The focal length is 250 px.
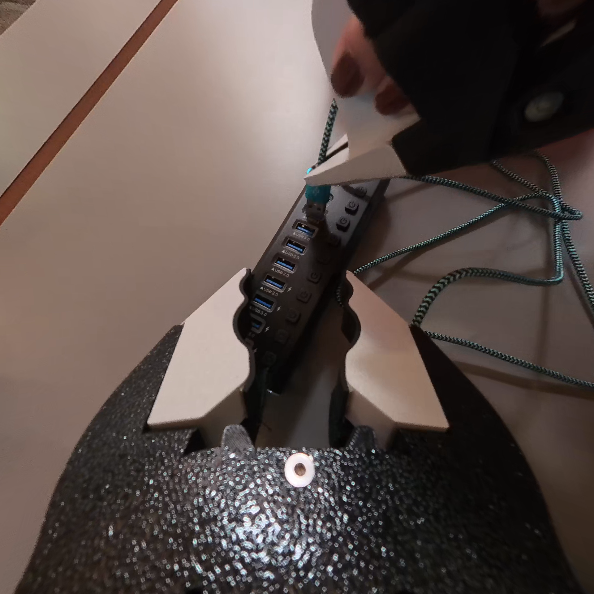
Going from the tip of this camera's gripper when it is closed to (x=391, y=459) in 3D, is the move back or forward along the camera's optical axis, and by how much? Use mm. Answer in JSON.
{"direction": "back", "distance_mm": 101}

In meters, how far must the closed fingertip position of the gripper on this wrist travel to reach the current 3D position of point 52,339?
0.176

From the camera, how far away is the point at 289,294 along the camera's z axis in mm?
147

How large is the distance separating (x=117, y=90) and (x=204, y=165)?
5.43 inches

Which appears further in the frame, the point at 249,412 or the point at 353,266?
the point at 353,266

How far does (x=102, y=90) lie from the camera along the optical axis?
24.8 centimetres

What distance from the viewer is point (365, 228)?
173mm

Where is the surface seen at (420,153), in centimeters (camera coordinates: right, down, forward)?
(3.9, -4.6, 7.9)

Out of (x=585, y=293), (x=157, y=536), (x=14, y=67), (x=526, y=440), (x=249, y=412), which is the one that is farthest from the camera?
(x=14, y=67)

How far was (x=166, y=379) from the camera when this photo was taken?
0.072m

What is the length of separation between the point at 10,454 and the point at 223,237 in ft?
0.612

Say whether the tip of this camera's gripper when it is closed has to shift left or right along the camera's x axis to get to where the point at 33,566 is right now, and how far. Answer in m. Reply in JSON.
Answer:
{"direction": "left", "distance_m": 0.043}

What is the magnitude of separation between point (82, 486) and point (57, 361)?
0.166 meters

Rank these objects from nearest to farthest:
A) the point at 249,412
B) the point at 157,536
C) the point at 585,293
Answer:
the point at 157,536, the point at 249,412, the point at 585,293

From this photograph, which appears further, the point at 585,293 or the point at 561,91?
the point at 585,293

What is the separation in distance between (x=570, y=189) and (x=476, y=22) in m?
0.216

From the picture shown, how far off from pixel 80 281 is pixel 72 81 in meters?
0.230

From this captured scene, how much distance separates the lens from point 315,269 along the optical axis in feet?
0.497

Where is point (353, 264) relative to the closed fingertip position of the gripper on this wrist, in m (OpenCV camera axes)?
(0.040, -0.008, 0.024)

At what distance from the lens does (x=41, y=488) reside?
144 millimetres

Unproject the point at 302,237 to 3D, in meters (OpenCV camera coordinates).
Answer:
(0.003, -0.038, 0.159)

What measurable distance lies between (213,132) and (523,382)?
0.973 ft

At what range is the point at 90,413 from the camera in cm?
15.6

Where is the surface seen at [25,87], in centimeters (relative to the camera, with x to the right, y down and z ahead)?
(-27.8, -21.5, 25.5)

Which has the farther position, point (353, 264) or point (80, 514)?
point (353, 264)

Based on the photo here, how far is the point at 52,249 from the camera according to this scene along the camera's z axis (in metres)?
0.194

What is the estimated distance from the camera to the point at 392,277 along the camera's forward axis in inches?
6.76
